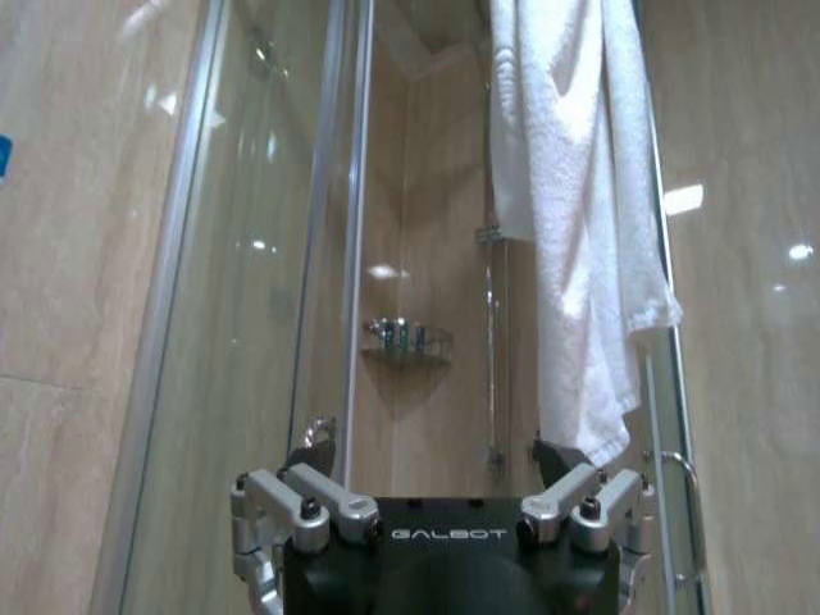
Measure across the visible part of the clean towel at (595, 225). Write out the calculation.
Physical size ≈ 20.6 cm
Opposite edges: (513, 237), (654, 217)
Apparent size = √((654 − 513)² + (237 − 217)²) = 142 px
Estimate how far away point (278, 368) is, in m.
0.616
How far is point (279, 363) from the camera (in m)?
0.617
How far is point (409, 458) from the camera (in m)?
1.448
